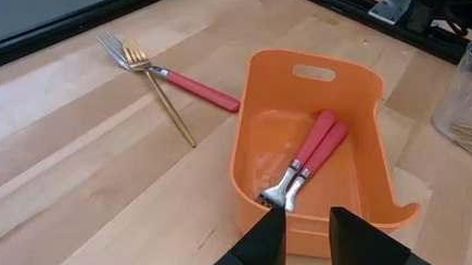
Operator: How far must I push the gripper forward so the fingertips line up with the orange tray at (344, 187) (centimeters)?
Robot: 23.4cm
Operator: How far to the side of the end effector does the orange tray at (344, 187) lie (centimeters)?
Robot: 6.2cm to the right
